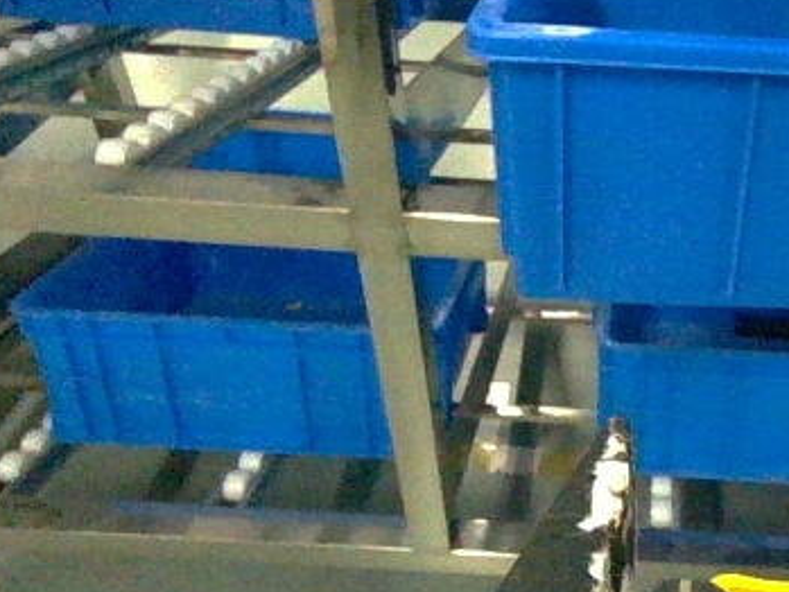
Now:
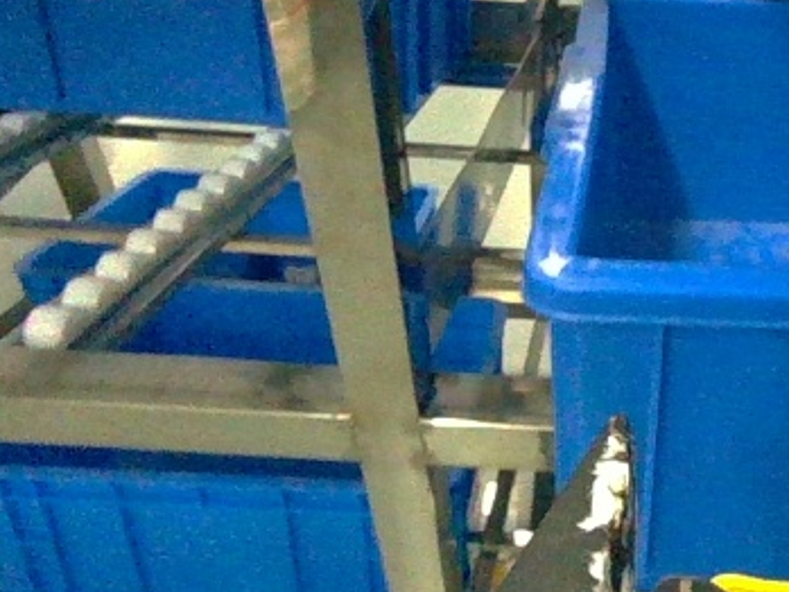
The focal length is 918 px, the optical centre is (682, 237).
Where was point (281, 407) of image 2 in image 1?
[295, 204]
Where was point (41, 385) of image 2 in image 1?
[107, 187]
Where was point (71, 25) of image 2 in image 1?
out of view
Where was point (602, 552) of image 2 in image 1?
on the gripper
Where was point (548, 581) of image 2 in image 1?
on the gripper
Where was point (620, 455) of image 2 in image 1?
on the gripper
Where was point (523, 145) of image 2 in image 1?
hidden
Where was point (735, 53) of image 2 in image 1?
out of view
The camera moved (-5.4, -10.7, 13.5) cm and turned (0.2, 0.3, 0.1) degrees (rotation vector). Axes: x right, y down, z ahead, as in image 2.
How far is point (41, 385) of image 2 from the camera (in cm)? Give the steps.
Same point in image 1: (107, 187)
Lens distortion: small
With the camera's turn undone = (107, 187) rotated by (-0.2, -0.3, -0.1) degrees = (100, 191)
Disparity in y = 191 - 385 = -194 px
Pixels from centre = 191 - 237 = -46 px
Depth = (focal length * move down - pixels from centre * move ahead) / disparity = (918 * (-10.7) - (-46) * 13.5) / (-194) = (-9822.6 - (-621)) / (-194) = -9201.6 / (-194) = 47.4 cm
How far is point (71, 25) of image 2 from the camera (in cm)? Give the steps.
Same point in image 1: out of view, so can't triangulate
Depth by eye ~ 75.6 cm
